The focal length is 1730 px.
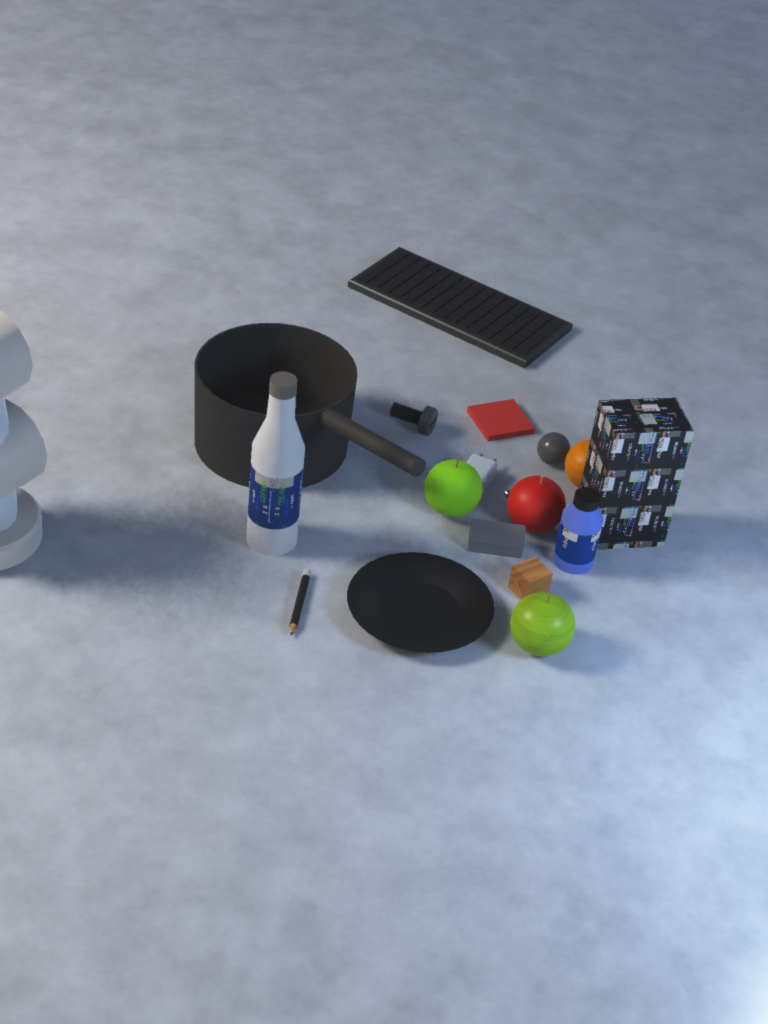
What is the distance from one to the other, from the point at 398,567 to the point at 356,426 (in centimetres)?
17.2

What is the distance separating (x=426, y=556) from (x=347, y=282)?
622 mm

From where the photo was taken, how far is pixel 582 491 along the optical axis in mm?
2010

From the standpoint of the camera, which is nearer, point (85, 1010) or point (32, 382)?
point (85, 1010)

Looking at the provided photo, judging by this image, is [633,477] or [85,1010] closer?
[85,1010]

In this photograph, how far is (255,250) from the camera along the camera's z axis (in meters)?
2.547

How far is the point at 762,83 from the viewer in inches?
125.00

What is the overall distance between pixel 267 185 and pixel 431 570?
0.927m

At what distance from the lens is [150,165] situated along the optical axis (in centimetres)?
271.3

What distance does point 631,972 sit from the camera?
63.68 inches

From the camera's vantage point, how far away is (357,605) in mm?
1951

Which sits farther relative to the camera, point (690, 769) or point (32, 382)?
point (32, 382)

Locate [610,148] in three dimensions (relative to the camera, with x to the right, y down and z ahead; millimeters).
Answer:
(382, -613, 2914)

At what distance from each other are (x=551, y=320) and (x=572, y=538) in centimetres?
52.4

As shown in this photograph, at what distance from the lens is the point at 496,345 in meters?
2.390

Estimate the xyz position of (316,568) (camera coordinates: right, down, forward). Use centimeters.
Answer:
(-7.9, 6.6, 201.4)

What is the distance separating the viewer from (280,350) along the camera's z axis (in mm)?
2218
